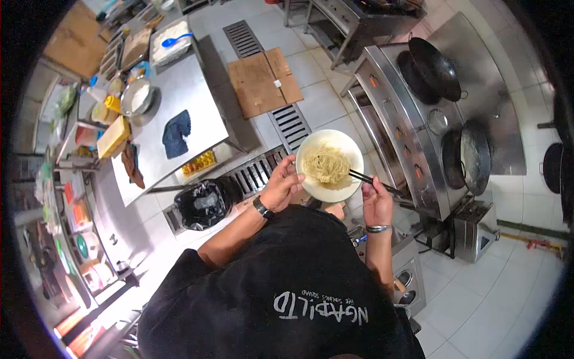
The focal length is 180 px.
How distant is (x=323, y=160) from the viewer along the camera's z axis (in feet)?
1.292

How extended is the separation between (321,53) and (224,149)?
1244 mm

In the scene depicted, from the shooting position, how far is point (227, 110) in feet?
4.614

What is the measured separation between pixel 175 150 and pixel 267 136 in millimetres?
875

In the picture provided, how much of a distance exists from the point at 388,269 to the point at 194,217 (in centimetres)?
116.0

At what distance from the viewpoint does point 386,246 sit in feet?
1.282

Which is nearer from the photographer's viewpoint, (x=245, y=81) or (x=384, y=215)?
(x=384, y=215)

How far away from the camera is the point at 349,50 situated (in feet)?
3.723

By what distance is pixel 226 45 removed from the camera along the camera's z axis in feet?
4.217

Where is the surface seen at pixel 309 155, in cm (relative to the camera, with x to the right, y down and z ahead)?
(3.7, -6.0, 44.1)

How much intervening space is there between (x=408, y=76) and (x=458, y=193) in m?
0.827

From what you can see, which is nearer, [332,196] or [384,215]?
[384,215]

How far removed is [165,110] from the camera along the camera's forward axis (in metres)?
0.643

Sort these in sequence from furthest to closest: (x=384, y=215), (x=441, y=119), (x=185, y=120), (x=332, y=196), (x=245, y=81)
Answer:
(x=245, y=81) > (x=441, y=119) > (x=185, y=120) > (x=332, y=196) > (x=384, y=215)

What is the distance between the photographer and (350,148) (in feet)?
1.475

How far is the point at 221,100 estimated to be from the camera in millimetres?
1408

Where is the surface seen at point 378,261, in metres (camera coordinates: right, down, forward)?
(0.208, 0.199, 0.387)

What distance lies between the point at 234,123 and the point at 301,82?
0.674m

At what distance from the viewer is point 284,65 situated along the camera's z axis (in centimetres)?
141.1

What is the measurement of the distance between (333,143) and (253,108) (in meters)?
1.155

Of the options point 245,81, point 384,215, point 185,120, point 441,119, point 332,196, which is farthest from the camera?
point 245,81

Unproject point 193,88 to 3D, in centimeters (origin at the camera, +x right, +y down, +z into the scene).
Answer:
(-45.6, -41.9, 67.2)

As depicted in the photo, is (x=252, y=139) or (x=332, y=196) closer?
(x=332, y=196)
